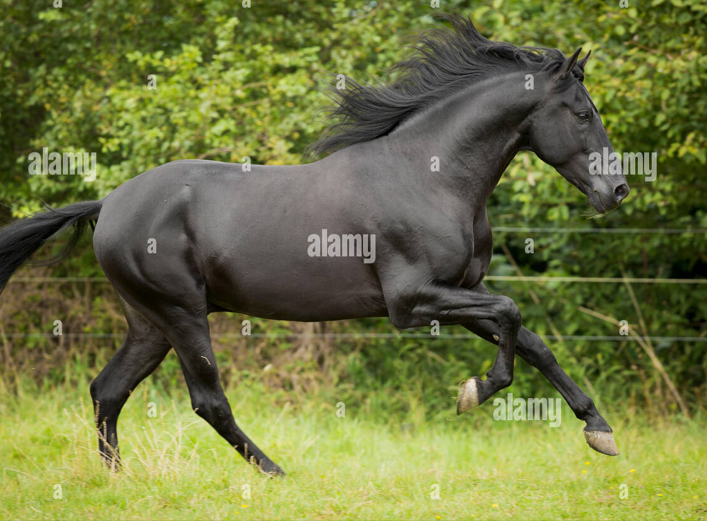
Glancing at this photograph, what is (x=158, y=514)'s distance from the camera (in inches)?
333

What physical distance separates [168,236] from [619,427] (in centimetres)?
626

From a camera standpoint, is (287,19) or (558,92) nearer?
(558,92)

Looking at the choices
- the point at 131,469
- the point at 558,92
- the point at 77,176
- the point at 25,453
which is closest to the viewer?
the point at 558,92

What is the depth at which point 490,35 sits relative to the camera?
15.2 meters

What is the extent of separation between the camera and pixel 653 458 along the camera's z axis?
1174 cm

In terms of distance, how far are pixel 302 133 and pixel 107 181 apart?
2093 millimetres

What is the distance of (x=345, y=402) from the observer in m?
16.1

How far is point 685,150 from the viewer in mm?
13278

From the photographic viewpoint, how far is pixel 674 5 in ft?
44.8

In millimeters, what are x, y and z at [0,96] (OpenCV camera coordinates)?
(-3636, -1683, 16991)

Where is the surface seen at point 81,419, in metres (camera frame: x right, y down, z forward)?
(-1.64, 0.96, 9.94)

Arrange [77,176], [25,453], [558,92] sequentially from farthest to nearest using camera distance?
[77,176]
[25,453]
[558,92]

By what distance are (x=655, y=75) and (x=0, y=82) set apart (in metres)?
7.00

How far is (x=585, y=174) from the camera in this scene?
845 centimetres

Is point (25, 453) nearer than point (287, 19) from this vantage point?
Yes

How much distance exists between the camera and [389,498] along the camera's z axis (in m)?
9.22

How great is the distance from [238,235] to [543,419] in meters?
7.34

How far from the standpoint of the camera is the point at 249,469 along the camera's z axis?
387 inches

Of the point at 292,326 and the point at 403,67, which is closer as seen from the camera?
the point at 403,67

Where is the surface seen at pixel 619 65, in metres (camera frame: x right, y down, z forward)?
(2.21, -1.62, 13.76)

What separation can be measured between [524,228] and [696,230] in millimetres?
2085

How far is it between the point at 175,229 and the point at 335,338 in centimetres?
775
